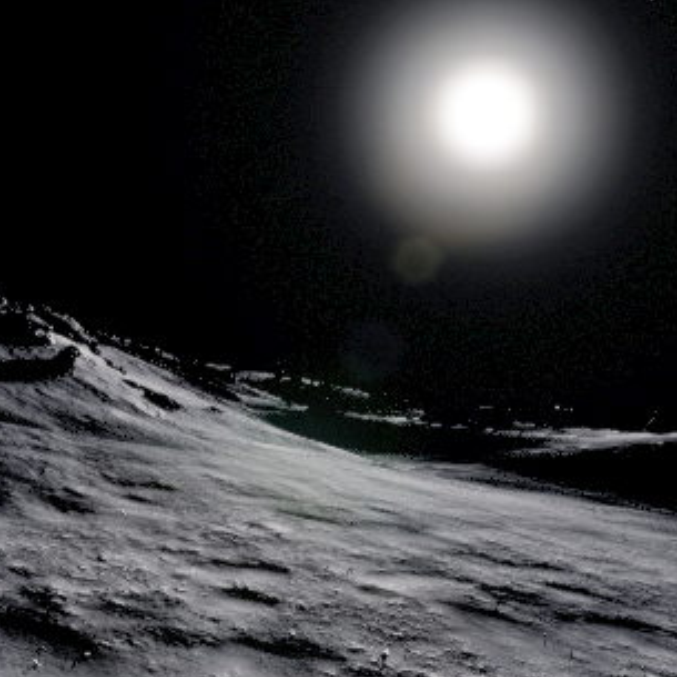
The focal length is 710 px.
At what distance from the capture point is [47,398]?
17332 mm

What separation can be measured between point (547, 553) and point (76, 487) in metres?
6.80

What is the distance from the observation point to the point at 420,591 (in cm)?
760

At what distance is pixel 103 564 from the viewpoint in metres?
6.95

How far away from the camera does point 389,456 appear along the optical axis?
79.0 ft

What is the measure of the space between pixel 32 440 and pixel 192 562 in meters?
7.02

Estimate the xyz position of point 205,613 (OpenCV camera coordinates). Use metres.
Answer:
(-1.06, 2.25, 6.05)

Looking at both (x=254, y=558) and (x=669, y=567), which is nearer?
(x=254, y=558)

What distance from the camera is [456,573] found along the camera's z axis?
8593 millimetres

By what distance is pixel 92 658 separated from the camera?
194 inches

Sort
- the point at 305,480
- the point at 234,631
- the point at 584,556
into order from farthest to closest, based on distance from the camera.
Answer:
1. the point at 305,480
2. the point at 584,556
3. the point at 234,631

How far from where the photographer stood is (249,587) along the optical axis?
694 cm

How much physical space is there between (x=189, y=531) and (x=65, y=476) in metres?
2.88

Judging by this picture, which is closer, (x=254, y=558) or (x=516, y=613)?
(x=516, y=613)

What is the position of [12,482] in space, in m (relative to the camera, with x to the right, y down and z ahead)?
(-4.20, 1.88, 9.76)

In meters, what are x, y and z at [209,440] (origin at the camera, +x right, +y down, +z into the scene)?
(-3.29, 2.69, 19.12)

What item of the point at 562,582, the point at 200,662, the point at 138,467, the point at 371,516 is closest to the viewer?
the point at 200,662

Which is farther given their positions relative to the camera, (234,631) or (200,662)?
(234,631)

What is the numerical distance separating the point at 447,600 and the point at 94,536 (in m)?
3.81

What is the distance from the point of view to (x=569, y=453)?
23.8 meters

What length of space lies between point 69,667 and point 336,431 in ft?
78.6

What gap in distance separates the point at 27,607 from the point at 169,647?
1173 millimetres

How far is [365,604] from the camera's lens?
22.6 feet
